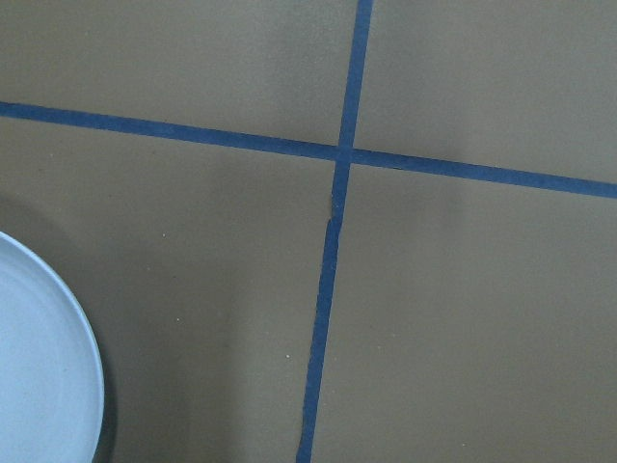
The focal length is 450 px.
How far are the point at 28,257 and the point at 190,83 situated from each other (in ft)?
0.492

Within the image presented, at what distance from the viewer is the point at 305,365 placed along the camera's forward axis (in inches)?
12.07

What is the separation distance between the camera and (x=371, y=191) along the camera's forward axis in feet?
0.999

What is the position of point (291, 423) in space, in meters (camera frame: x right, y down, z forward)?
(-0.012, 0.134, 0.307)

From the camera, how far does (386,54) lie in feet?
0.992

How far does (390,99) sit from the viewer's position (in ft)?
0.995

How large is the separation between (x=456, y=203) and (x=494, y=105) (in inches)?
2.81

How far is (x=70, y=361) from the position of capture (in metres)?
0.292

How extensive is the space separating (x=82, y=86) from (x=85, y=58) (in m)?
0.019

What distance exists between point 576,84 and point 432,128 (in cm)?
10.5

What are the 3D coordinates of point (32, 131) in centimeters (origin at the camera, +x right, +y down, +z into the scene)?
(-18.4, -6.5, 29.5)

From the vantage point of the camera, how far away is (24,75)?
294 mm

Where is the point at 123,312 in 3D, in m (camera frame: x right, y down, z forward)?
(-0.126, 0.055, 0.301)

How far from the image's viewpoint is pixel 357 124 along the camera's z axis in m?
0.303

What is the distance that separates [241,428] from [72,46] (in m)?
0.281

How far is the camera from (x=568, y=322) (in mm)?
312

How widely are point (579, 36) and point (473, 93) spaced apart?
85 millimetres

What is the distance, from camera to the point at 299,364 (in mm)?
306
